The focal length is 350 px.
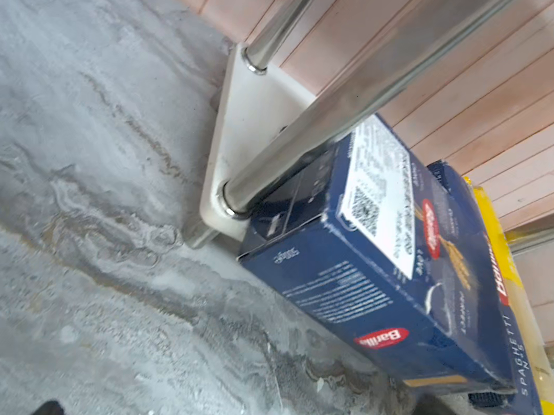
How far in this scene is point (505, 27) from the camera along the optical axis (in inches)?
19.13

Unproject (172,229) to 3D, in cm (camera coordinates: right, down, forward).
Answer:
(-8.5, 1.7, 27.3)

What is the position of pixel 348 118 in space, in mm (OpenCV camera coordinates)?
(33, -40, 176)

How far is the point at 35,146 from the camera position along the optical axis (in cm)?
22.9

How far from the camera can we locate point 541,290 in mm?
791

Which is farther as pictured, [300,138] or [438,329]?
[438,329]

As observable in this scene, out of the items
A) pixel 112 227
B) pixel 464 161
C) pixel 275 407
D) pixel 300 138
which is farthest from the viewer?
pixel 464 161

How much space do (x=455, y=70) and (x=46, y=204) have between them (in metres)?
0.537

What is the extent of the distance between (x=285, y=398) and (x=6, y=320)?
20.3 centimetres

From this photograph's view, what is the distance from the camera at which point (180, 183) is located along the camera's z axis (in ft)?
0.979

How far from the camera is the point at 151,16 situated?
363mm

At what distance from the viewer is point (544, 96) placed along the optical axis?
1.868ft

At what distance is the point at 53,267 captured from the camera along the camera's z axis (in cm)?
20.6

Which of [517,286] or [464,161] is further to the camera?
[464,161]

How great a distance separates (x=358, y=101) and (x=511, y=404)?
28.9cm

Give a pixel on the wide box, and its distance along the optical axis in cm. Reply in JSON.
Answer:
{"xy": [372, 262], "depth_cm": 19.2}

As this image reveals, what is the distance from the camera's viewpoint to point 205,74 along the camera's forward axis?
381 mm

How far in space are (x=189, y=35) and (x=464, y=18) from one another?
32.9 centimetres
